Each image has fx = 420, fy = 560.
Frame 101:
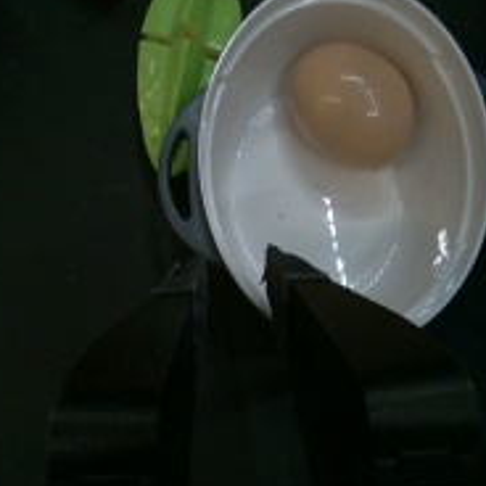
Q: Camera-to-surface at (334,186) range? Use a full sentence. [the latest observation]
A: Judging by eye, the surface at (334,186) is 19.2 centimetres from the camera.
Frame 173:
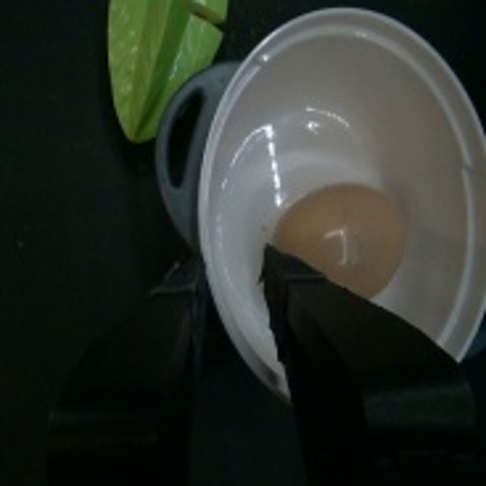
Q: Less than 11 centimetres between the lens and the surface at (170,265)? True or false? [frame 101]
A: false
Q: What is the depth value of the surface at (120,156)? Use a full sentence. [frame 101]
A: Seen from the camera, the surface at (120,156) lies at a depth of 22.5 centimetres.
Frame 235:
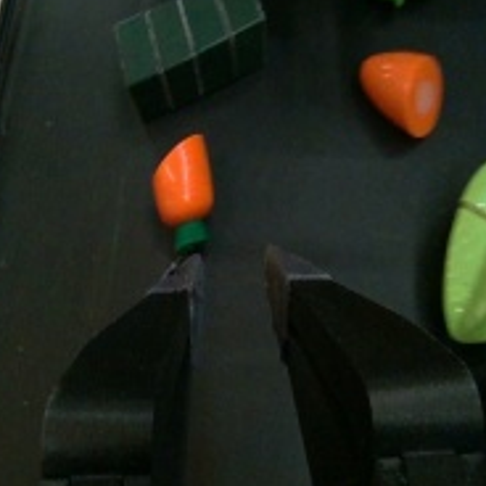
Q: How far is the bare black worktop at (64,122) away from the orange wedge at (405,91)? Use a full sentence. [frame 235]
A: Going straight from the bare black worktop at (64,122) to the orange wedge at (405,91) covers 23.0 centimetres.
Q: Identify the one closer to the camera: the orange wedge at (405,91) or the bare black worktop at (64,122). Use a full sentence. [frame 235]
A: In the depth comparison of the orange wedge at (405,91) and the bare black worktop at (64,122), the closer one is the orange wedge.
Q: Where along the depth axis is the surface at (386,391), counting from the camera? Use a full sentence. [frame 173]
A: Looking through the camera, the surface at (386,391) is about 7.5 centimetres away.
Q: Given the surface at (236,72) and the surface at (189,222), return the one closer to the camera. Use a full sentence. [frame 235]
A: Between the surface at (236,72) and the surface at (189,222), the one that comes first in depth is the surface at (189,222).
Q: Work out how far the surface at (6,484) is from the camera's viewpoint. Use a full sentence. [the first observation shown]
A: The camera's distance to the surface at (6,484) comes out to 20.3 centimetres.
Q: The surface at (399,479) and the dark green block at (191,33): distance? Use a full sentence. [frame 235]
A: A string stretched from the surface at (399,479) to the dark green block at (191,33) would measure 23.8 centimetres.
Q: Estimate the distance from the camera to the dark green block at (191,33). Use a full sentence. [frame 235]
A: The distance between the lens and the dark green block at (191,33) is 26.2 centimetres.
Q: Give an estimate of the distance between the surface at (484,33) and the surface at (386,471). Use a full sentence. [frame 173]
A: The estimated distance from the surface at (386,471) to the surface at (484,33) is 23.2 centimetres.
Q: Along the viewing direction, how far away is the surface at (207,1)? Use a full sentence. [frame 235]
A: The scene depth at the surface at (207,1) is 26.8 centimetres.
